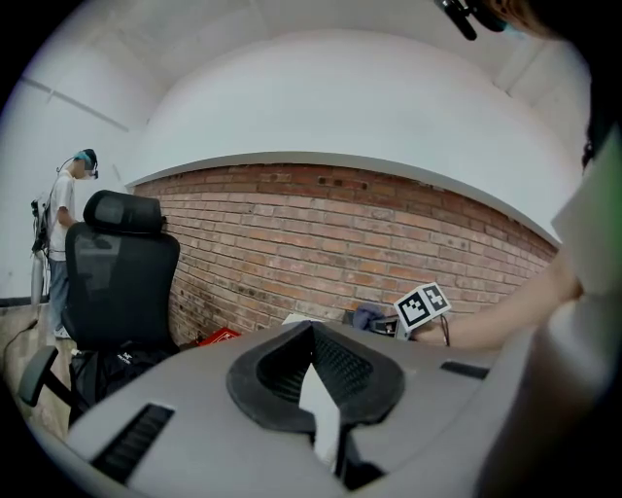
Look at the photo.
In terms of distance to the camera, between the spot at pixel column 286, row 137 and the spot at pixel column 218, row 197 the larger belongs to the spot at pixel column 218, row 197.
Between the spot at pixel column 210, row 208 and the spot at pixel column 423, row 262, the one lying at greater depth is the spot at pixel column 210, row 208.
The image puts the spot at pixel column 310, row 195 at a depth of sixty-six centimetres.
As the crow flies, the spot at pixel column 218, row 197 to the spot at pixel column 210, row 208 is eight centimetres.
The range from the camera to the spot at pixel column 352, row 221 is sixty-two centimetres.
